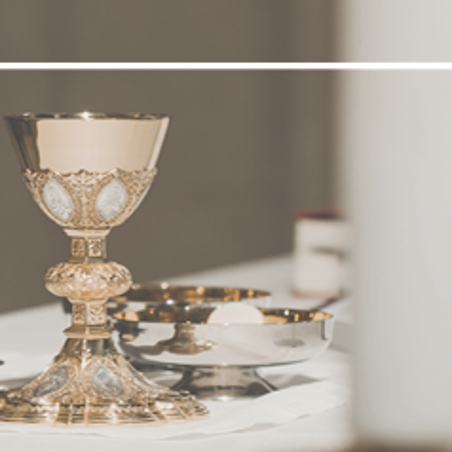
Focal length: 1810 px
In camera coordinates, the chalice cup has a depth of 1.29 m.
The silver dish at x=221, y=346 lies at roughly 1.33 m from the camera.
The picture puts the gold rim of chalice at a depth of 1.26 m.
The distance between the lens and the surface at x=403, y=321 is 1.23 m.
